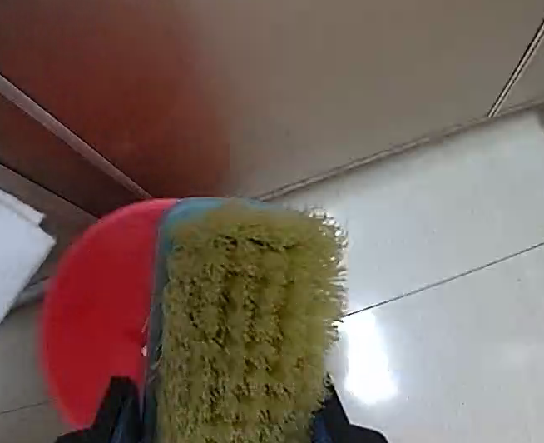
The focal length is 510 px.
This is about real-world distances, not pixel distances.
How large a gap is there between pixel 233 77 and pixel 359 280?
1.083 feet

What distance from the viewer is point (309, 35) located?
28.5 cm

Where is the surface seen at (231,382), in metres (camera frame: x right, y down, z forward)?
(-0.007, 0.029, 0.089)

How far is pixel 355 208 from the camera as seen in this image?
0.585 m

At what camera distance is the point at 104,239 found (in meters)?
0.375

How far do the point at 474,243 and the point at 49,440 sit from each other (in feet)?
1.885

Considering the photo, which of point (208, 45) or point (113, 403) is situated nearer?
point (113, 403)

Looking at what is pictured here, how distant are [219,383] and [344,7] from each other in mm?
240

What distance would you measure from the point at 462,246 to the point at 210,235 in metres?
0.533

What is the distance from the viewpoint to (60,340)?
0.364 m

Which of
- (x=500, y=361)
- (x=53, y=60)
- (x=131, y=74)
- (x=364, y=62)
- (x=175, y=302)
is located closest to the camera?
(x=175, y=302)

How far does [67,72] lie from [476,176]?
0.494 metres

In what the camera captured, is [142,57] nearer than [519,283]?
Yes

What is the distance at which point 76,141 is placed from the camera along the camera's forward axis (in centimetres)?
29.9

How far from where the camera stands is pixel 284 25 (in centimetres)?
26.7

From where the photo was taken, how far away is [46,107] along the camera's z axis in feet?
0.831

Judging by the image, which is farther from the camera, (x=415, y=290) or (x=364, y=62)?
(x=415, y=290)

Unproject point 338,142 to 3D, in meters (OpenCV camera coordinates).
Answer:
(0.063, -0.074, 0.474)

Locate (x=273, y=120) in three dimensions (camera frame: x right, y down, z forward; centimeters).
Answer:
(0.2, -7.6, 38.1)

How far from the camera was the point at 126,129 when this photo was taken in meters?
0.311

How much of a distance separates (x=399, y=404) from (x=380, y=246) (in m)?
0.179

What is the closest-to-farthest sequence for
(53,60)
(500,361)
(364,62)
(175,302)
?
(175,302), (53,60), (364,62), (500,361)

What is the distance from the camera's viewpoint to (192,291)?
87 mm
